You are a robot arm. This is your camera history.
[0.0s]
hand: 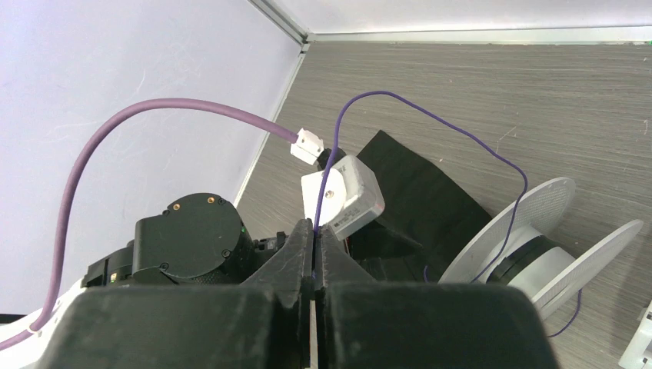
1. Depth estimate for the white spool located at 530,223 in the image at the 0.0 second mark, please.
337 millimetres
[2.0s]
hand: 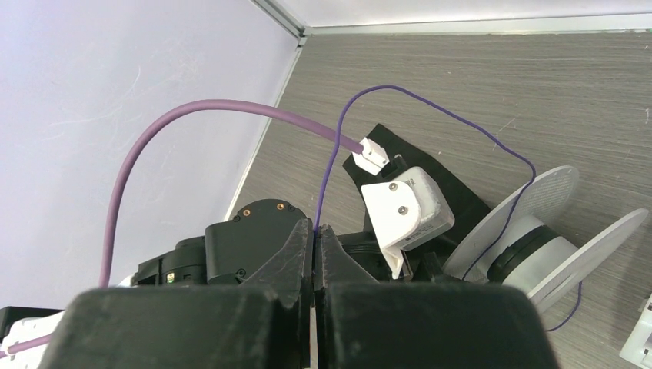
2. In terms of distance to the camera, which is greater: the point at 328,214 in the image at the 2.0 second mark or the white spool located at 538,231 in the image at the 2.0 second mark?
the point at 328,214 in the image at the 2.0 second mark
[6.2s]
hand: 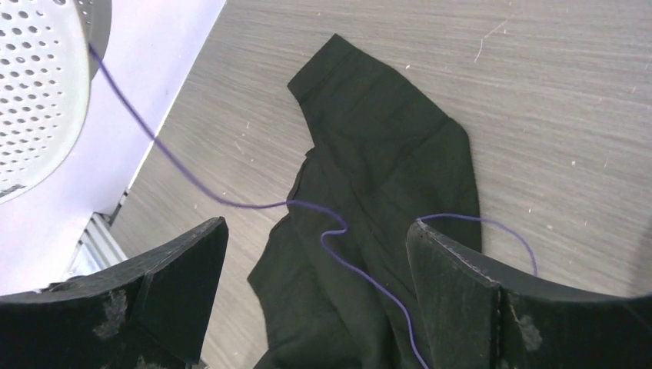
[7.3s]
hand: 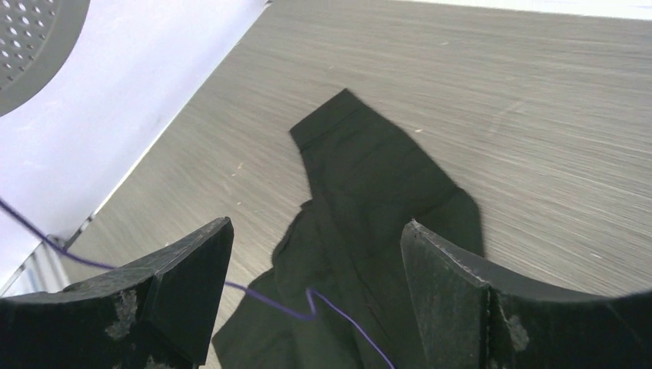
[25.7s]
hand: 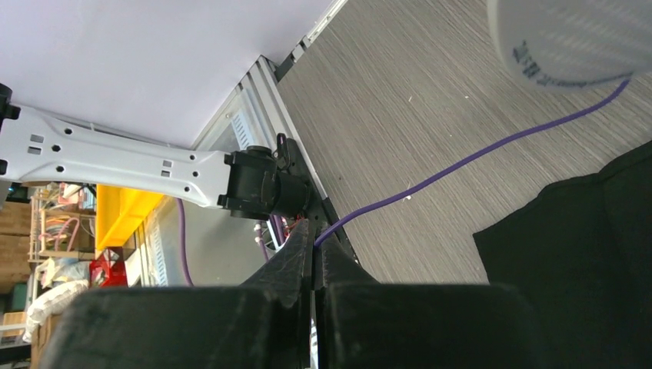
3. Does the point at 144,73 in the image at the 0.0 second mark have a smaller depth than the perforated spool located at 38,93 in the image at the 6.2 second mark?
nope
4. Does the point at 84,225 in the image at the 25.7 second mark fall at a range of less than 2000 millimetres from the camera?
nope
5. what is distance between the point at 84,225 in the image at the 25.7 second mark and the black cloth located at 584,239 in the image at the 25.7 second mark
3491 millimetres
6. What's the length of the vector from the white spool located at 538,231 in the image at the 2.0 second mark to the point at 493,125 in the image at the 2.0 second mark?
228 millimetres
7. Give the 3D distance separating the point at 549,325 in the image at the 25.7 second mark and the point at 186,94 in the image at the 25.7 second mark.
669 millimetres
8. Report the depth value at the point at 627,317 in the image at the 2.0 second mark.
356 millimetres
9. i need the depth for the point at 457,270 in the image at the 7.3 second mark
89 millimetres
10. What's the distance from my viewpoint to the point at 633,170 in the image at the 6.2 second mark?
283 millimetres
